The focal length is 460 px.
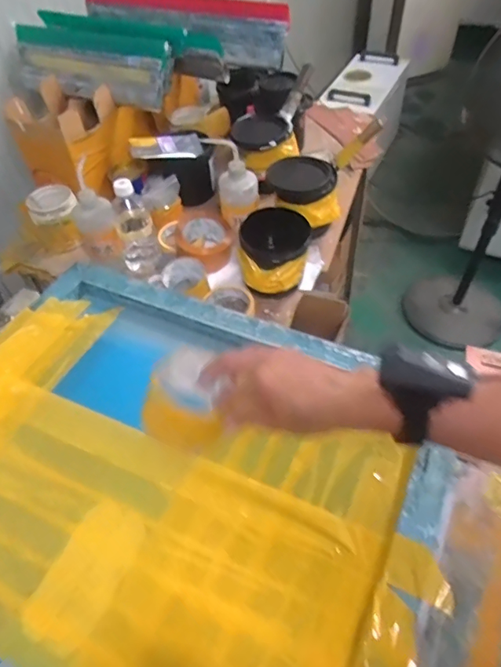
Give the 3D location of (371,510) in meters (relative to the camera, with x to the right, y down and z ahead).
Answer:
(0.151, 0.221, 0.580)

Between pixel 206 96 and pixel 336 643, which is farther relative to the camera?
pixel 206 96

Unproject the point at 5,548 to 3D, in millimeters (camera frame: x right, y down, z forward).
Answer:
(-303, 266, 574)

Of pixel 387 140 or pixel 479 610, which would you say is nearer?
pixel 479 610

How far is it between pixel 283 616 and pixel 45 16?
1.26 meters

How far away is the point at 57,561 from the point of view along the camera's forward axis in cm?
56.5

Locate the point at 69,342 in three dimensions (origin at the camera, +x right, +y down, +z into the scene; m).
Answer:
(-0.306, 0.015, 0.785)

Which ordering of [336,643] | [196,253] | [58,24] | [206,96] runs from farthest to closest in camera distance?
[206,96] → [58,24] → [196,253] → [336,643]

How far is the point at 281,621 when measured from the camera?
50.5 centimetres

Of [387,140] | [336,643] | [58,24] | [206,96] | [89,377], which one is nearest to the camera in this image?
[336,643]

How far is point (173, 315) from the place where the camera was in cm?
76.6

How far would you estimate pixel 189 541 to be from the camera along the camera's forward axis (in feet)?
1.85

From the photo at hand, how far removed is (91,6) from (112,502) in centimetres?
117.3

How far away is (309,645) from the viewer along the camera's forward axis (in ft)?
1.61

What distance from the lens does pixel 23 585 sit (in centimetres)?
54.8

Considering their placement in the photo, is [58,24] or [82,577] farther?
[58,24]

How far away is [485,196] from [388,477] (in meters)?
1.31

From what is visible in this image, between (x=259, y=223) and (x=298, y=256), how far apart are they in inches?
3.46

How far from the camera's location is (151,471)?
622 mm

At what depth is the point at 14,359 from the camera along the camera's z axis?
0.73 metres

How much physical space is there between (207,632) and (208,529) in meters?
0.11

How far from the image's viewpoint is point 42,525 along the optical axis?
59.1 centimetres

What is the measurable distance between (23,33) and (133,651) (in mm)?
1155
